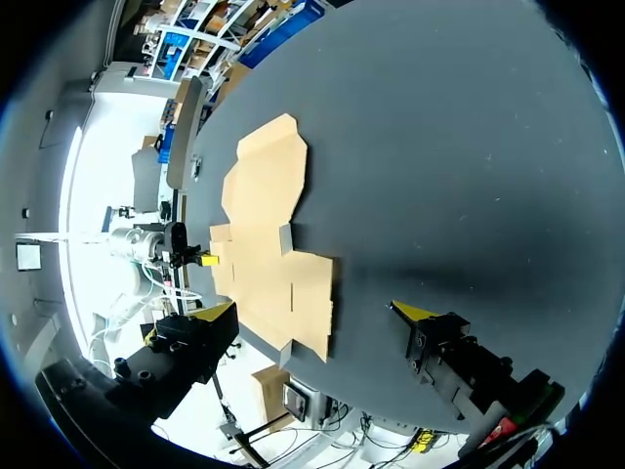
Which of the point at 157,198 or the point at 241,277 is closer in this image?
the point at 241,277

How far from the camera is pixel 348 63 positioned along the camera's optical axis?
21.6 cm

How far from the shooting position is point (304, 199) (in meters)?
0.274

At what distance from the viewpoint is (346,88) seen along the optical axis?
8.72 inches

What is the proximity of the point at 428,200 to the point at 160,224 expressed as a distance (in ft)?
5.517

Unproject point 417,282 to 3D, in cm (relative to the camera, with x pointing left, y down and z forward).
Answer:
(-9.6, 4.5, 17.2)

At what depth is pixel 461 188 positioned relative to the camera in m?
0.143

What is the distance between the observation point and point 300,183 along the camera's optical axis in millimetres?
269

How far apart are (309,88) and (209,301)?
61.7 centimetres

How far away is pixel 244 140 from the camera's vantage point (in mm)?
384

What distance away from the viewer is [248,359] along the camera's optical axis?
2024mm

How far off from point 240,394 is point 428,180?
142.53 inches

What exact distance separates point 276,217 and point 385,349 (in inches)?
9.25

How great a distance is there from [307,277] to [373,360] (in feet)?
0.442

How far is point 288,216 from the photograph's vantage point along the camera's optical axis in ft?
0.949

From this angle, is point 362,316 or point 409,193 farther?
point 362,316

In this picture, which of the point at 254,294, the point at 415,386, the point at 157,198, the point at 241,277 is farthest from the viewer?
the point at 157,198

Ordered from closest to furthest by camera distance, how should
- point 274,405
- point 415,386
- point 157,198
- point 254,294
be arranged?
point 415,386 → point 254,294 → point 274,405 → point 157,198

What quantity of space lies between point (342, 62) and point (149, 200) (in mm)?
3250

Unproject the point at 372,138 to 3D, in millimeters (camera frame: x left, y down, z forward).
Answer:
(-63, -105, 202)

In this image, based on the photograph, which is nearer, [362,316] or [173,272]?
[362,316]

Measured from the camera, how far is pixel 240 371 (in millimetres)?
2235

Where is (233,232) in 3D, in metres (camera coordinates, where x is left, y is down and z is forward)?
(0.172, -0.006, 0.416)
